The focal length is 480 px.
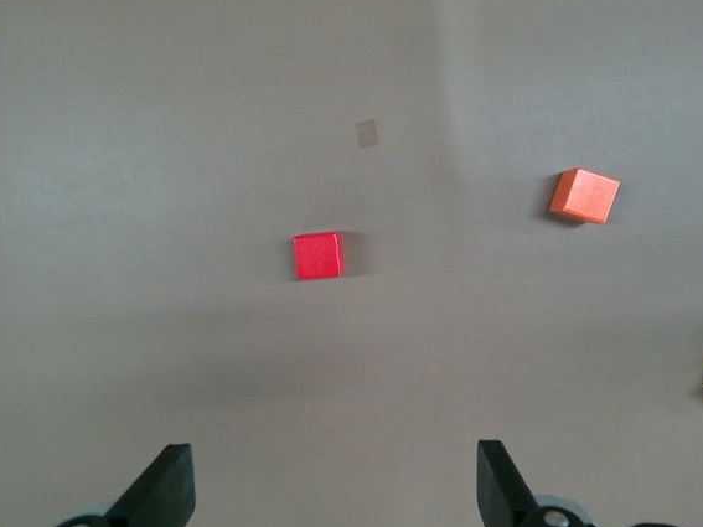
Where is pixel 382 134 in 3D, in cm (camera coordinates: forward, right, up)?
(56.9, 3.7, 15.2)

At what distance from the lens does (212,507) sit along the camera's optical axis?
636 mm

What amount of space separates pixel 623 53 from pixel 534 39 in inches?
4.04

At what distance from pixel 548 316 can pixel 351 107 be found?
13.66 inches

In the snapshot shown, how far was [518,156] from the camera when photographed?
22.06 inches

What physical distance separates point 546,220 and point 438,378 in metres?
0.23

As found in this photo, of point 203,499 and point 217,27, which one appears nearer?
point 217,27

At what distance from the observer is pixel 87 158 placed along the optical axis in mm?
598

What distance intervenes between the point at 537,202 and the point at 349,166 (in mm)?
229

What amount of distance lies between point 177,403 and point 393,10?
0.55 m

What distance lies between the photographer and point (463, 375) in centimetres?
59.3

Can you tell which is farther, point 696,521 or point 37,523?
point 37,523

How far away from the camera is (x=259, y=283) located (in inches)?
23.61

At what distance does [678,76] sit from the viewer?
538mm

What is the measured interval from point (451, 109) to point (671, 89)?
0.832 feet

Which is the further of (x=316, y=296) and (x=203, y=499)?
(x=203, y=499)

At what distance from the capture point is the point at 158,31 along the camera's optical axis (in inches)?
22.67

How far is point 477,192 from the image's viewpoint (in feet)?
1.86

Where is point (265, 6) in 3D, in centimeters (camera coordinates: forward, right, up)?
(56.4, -9.9, 29.9)

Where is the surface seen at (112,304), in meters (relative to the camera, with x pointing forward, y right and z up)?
(0.616, -0.303, -0.052)

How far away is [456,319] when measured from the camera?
586 millimetres
